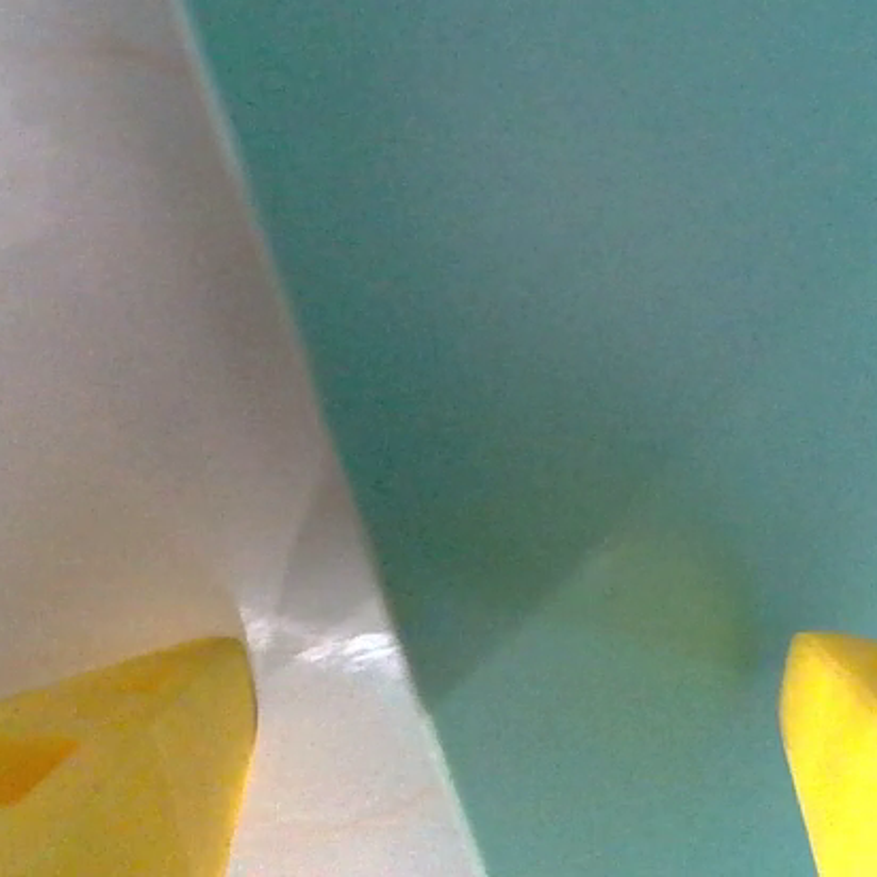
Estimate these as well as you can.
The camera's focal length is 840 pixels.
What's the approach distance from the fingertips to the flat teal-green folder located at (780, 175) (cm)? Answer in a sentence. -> The gripper's remaining advance to be level with the flat teal-green folder located at (780, 175) is 2.7 centimeters.
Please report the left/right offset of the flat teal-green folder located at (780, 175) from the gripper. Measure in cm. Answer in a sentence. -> Relative to the jaws, the side-to-side position of the flat teal-green folder located at (780, 175) is 3.0 centimeters to the right.
